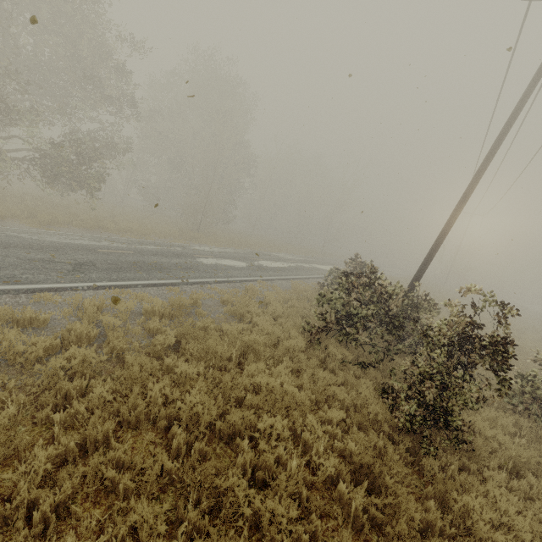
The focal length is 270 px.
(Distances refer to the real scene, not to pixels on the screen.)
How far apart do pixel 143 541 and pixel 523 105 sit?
13.5m

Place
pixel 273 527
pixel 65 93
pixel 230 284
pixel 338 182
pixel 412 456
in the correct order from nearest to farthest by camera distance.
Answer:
pixel 273 527
pixel 412 456
pixel 230 284
pixel 65 93
pixel 338 182

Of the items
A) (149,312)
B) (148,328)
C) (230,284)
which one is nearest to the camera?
(148,328)

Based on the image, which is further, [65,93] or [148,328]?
[65,93]

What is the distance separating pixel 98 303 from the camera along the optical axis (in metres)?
7.43

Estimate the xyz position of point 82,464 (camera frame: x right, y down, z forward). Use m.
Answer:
(-2.47, 2.54, 3.56)

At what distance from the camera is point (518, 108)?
849 centimetres

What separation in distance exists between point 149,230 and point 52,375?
16441mm

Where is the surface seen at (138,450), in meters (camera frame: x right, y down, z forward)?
(-1.93, 2.61, 3.94)

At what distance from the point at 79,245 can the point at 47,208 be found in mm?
8895

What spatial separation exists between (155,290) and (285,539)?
812 centimetres

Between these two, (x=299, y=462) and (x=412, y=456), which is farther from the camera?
(x=412, y=456)

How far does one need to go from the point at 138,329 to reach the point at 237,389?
3.02m

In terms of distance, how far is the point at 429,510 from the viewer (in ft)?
12.9

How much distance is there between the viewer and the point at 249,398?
5.16m

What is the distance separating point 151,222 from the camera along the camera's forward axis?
2480 centimetres

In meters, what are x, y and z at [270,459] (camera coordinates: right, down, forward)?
(-0.01, 2.77, 3.98)

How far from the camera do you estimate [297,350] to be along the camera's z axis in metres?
7.55

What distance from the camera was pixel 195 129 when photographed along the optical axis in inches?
1064

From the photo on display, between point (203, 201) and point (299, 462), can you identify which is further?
point (203, 201)

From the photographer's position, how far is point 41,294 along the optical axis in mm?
7020

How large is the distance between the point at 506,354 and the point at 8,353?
7.96 m
